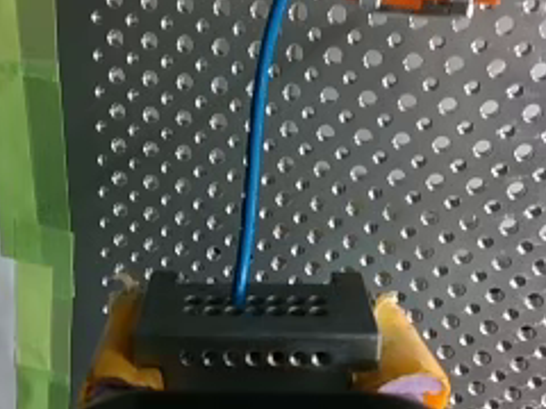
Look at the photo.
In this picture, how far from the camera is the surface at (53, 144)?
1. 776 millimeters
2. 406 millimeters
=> 2. 406 millimeters
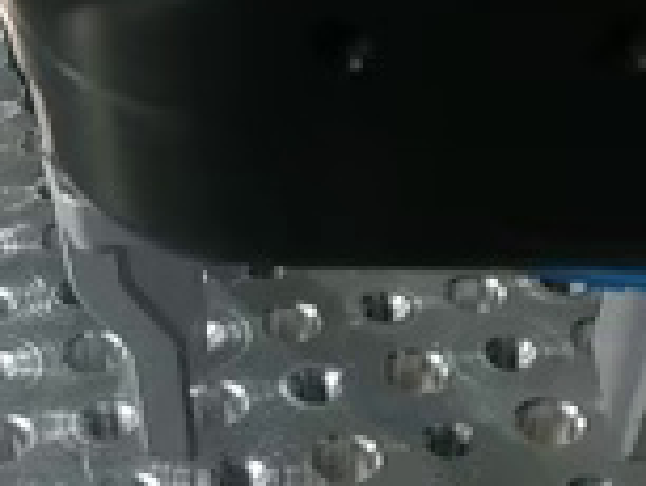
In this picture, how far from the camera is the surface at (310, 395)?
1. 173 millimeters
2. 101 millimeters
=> 1. 173 millimeters
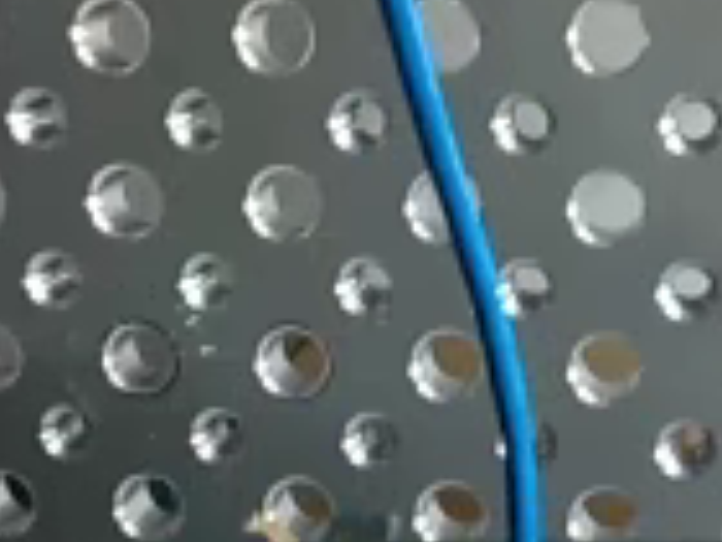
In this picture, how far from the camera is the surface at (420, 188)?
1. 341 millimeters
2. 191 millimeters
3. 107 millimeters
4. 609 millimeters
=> 2. 191 millimeters
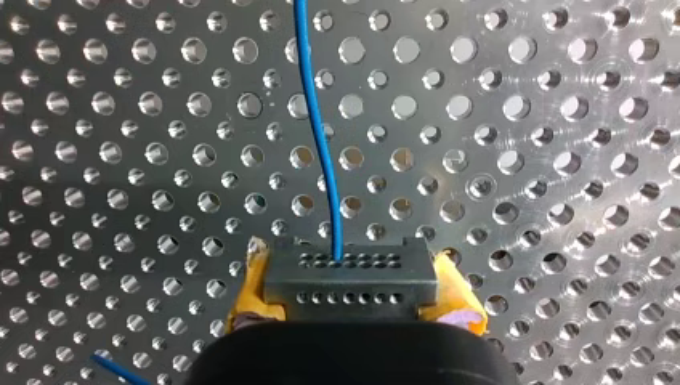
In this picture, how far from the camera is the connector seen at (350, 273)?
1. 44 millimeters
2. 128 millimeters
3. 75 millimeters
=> 2. 128 millimeters
